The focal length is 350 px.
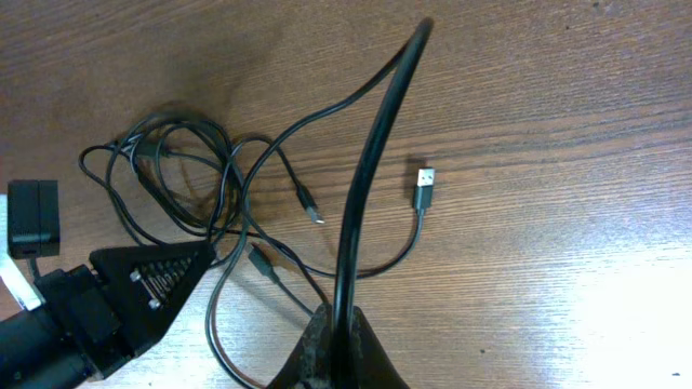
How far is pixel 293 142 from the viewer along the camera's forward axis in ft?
0.914

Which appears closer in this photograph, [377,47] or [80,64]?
[377,47]

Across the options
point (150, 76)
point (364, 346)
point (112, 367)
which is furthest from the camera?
point (150, 76)

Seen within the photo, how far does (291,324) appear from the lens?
30.5 cm

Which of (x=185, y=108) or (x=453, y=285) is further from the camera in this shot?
(x=185, y=108)

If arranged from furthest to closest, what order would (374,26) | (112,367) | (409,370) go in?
(409,370), (374,26), (112,367)

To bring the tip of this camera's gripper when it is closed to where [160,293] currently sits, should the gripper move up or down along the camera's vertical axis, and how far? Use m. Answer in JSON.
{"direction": "down", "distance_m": 0.031}

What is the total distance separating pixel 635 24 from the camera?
0.211 m

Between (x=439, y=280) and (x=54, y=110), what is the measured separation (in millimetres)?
389

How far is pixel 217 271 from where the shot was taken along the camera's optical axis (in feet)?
1.035

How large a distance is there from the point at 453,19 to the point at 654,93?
0.131 metres

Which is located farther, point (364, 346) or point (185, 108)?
point (185, 108)

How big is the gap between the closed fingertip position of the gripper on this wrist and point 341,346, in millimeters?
23

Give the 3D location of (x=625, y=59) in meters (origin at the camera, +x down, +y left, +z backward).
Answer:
(-0.082, -0.175, -0.215)

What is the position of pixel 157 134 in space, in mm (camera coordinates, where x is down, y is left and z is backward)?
(-52, 165, -310)

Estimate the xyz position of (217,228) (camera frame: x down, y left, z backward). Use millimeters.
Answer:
(31, 109, -307)

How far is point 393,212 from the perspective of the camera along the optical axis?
0.874 feet

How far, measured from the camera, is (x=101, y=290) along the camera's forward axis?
20.4cm

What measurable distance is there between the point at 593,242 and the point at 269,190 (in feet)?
0.781

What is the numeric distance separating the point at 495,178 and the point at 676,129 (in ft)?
0.350

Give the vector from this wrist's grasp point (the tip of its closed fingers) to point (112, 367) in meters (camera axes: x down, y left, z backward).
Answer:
(0.062, 0.127, -0.097)

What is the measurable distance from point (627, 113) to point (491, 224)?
10.7cm

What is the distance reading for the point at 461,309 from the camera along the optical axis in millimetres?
264

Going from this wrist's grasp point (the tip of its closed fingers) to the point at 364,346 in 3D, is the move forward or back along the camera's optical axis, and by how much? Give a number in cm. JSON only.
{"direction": "back", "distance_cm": 2.6}

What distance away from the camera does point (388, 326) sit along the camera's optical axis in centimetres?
28.1

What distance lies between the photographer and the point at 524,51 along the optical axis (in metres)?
0.228

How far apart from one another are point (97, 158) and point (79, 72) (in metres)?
0.080
